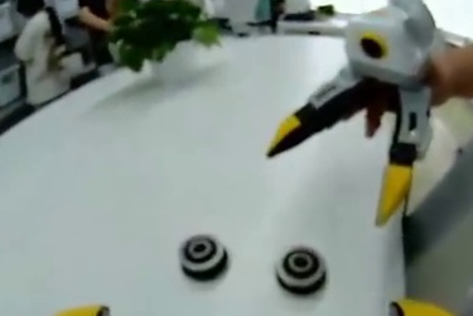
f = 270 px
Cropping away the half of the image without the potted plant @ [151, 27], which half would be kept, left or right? left
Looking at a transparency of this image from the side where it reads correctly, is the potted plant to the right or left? left
